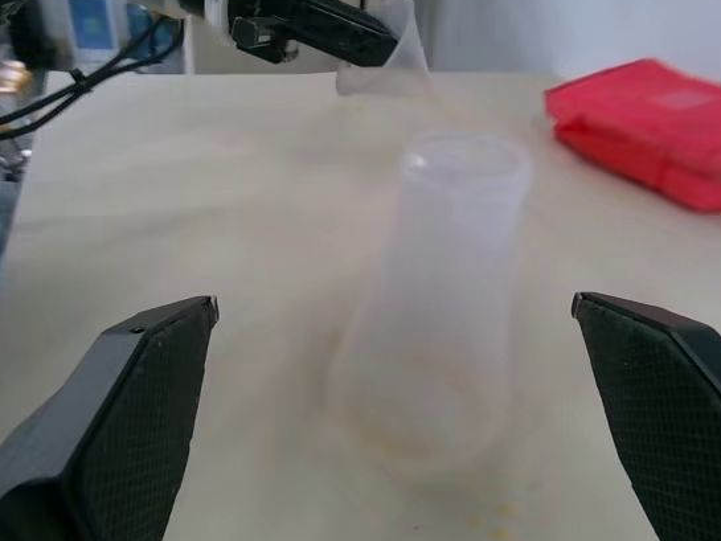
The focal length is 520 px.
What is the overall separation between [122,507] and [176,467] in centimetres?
1.6

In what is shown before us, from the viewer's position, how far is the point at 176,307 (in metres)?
0.092

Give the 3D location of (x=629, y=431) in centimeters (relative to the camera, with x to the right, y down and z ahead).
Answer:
(4.3, 2.6, 8.1)

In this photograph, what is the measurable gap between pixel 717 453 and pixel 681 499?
1.0 centimetres

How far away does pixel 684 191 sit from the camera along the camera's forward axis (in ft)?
1.683

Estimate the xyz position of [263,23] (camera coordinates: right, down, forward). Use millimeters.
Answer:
(-61, -158, 332)

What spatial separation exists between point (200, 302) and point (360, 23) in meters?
0.286

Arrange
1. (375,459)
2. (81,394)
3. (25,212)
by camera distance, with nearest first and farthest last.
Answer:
(81,394), (375,459), (25,212)

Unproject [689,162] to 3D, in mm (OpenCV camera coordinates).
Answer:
(324, -107, 500)

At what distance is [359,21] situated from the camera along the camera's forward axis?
33.1cm

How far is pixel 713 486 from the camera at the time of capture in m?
0.062

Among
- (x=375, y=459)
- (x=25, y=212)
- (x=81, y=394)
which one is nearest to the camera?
(x=81, y=394)

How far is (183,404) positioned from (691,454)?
0.073 metres

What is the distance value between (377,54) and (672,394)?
0.314 m

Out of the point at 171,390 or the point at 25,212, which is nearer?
the point at 171,390

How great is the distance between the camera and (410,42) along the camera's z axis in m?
0.335

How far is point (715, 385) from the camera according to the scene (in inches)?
2.48

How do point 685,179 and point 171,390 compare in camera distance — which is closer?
point 171,390

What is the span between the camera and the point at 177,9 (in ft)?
1.107

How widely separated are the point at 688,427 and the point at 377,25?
322mm

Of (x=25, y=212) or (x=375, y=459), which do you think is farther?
(x=25, y=212)

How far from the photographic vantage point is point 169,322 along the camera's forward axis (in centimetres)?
8.2

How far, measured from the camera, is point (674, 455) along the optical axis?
0.227 feet
